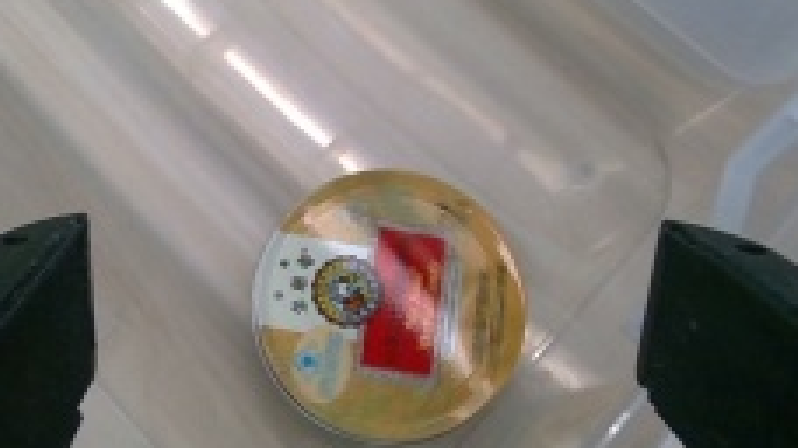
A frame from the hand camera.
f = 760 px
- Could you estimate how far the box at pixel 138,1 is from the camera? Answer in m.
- About 0.252 m
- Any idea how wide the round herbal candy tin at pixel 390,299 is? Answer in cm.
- About 7.0 cm
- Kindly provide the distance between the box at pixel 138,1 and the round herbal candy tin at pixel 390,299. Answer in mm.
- About 131 mm
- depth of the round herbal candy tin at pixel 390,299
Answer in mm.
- About 200 mm
